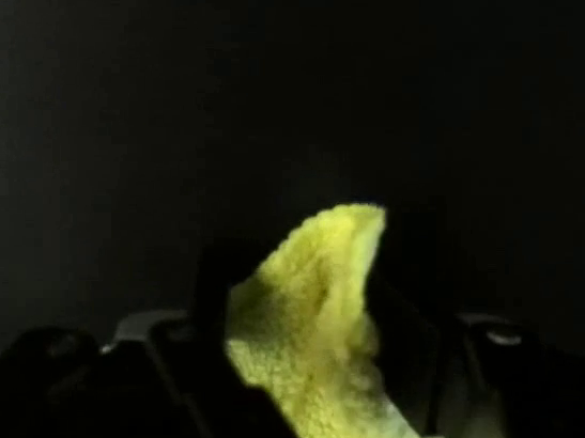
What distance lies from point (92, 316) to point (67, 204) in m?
0.027

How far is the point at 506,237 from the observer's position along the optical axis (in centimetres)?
18.0

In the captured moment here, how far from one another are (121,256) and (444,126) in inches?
2.93

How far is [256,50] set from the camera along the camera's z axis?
6.44 inches

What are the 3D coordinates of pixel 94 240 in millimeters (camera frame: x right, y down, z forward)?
(-44, 5, 169)

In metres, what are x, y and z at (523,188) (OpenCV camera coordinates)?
(0.048, -0.007, 0.178)

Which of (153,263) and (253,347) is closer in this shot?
(253,347)

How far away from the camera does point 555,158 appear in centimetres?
17.7

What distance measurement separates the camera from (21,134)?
0.161 m

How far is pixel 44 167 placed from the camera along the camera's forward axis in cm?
16.3

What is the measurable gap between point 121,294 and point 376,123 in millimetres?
67

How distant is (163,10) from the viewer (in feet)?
0.522

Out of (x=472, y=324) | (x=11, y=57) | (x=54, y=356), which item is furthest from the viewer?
(x=11, y=57)

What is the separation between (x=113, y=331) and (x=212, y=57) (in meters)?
0.065

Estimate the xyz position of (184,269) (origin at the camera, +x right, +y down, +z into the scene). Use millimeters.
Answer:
(-24, 11, 174)

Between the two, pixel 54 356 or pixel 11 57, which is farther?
pixel 11 57

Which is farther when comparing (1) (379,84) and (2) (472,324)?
(1) (379,84)

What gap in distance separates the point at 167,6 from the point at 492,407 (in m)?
0.098

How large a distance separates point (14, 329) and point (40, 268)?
0.053ft

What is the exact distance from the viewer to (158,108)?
0.537ft

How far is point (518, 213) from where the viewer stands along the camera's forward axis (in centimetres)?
17.9

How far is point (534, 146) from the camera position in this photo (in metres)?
0.176

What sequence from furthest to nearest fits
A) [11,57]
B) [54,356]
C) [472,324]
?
[11,57]
[472,324]
[54,356]
